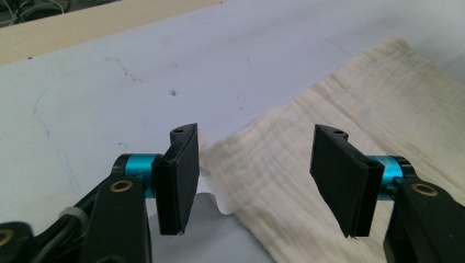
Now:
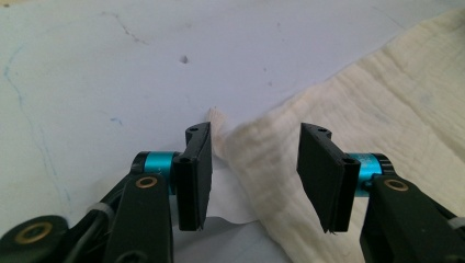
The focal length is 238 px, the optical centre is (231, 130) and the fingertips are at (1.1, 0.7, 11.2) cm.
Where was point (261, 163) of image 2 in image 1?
[233, 170]
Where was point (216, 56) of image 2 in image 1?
[197, 88]
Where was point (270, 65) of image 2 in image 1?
[241, 93]
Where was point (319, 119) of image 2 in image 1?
[279, 134]
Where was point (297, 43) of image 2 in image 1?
[263, 73]
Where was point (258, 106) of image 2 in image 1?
[231, 127]
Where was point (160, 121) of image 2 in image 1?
[156, 142]
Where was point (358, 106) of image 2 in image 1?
[311, 122]
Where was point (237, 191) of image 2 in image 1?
[216, 191]
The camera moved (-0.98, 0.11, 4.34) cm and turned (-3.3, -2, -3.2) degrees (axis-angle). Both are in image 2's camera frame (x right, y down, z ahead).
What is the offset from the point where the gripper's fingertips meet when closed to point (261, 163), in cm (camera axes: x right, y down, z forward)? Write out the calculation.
In image 1: (233, 170)
Lens distortion: small
Without the rotation = (233, 170) rotated by (3.3, 2, 3.2) degrees = (239, 156)
Shift in x = 239 - 261 = -22 px
Pixels from centre = 239 - 231 = 8 px
Depth = (focal length · move right - pixels from centre · move ahead) / shift = (238 · (-0.98) - 8 · 4.34) / (-22) = (-233.24 - 34.72) / (-22) = -267.96 / (-22) = 12.2 cm
Right of the camera = (x - centre x) · depth / focal length = (261 - 231) · 12.2 / 238 = 1.5 cm
Down from the camera = (y - centre y) · depth / focal length = (163 - 130) · 12.2 / 238 = 1.7 cm
From the fingertips = (right, down, depth) - fingertips = (1.5, 1.7, 12.2) - (1.1, 0.7, 11.2) = (0.4, 1.0, 1.0) cm
Would closing now pinch that exact spot? maybe
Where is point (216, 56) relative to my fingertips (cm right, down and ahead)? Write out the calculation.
In image 1: (197, 88)
Lens distortion: small
Without the rotation = (197, 88) rotated by (3.3, 2, 3.2) degrees = (208, 72)
Shift in y = 72 - 56 = 16 px
Pixels from centre = 72 - 130 = -58 px
Depth = (focal length · move down - pixels from centre · move ahead) / shift = (238 · 0.11 - (-58) · 4.34) / 16 = (26.18 - (-251.72)) / 16 = 277.9 / 16 = 17.4 cm
Right of the camera = (x - centre x) · depth / focal length = (216 - 231) · 17.4 / 238 = -1.1 cm
Down from the camera = (y - centre y) · depth / focal length = (56 - 130) · 17.4 / 238 = -5.4 cm
From the fingertips = (right, down, depth) - fingertips = (-1.1, -5.4, 17.4) - (1.1, 0.7, 11.2) = (-2.2, -6.1, 6.2) cm
Would closing now pinch that exact spot? no
